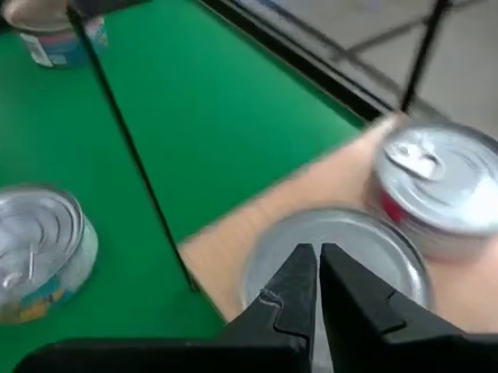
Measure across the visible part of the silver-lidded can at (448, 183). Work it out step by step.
Actual size ~ 8.3 cm
Opposite edges: (395, 128), (496, 234)
Apparent size = sqrt((496 - 395)**2 + (234 - 128)**2) = 146 px
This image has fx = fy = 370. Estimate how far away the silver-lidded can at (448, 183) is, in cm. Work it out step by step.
Depth = focal length * actual size / apparent size = 370 * 8.3 / 146 = 21.0 cm
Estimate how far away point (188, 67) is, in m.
0.39
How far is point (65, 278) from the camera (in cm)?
21.9
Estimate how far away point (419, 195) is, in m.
0.20
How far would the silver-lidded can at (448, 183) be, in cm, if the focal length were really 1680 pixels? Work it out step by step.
Depth = focal length * actual size / apparent size = 1680 * 8.3 / 146 = 95.5 cm
